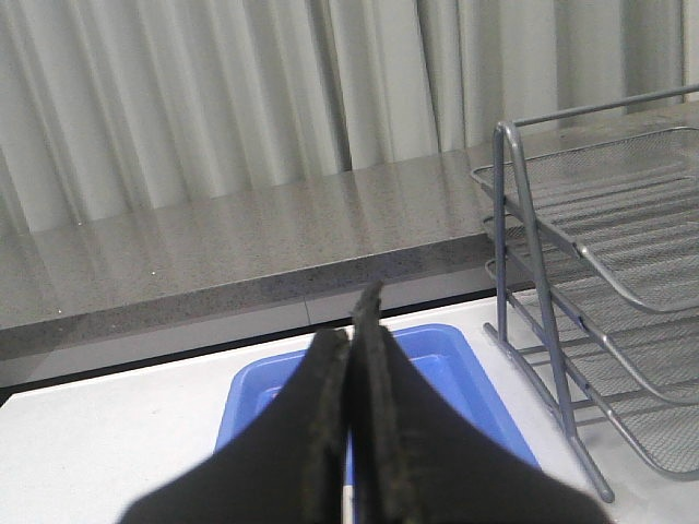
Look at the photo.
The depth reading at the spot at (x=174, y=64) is 119.2 cm.
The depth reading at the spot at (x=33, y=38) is 114.6 cm.
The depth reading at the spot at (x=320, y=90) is 121.1 cm.
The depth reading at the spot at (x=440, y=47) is 121.1 cm.
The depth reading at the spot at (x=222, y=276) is 73.4 cm.
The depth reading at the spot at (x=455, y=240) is 70.8 cm.
